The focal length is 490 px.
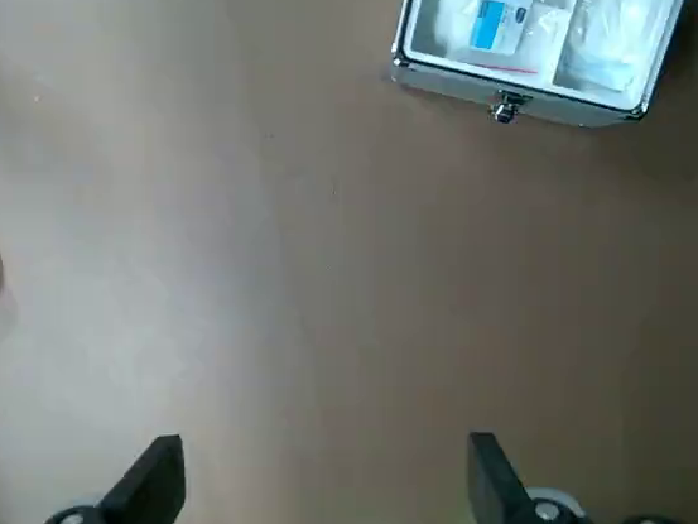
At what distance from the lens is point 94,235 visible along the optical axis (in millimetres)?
640

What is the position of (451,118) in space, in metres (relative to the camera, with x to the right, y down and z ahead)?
(0.121, -0.170, 0.578)

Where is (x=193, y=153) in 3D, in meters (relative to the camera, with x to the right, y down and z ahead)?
(-0.192, -0.135, 0.609)

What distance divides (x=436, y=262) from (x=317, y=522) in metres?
0.417

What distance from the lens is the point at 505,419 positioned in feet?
2.127

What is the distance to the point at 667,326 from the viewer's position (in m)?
0.607

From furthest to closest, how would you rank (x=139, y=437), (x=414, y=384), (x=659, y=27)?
(x=139, y=437)
(x=414, y=384)
(x=659, y=27)

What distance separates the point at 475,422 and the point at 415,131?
38.8cm

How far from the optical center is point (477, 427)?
0.653m

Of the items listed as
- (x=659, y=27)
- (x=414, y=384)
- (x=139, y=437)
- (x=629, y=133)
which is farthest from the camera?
(x=139, y=437)

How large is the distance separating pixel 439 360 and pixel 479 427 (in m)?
0.111

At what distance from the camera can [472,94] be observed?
1.708 feet

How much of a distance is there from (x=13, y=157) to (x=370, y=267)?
477mm

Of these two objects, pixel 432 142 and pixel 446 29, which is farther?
pixel 432 142

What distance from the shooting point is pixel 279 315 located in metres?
0.643

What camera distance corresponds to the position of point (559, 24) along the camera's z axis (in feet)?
1.496

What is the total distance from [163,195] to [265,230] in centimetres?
13.7

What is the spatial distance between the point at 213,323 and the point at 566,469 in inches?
20.35

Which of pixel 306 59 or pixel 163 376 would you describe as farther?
pixel 163 376

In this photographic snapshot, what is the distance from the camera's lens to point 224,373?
665mm

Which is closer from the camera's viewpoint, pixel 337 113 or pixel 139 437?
pixel 337 113

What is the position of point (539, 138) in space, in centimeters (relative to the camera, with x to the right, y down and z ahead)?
(22.6, -14.7, 57.5)

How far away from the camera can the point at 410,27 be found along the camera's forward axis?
0.462m
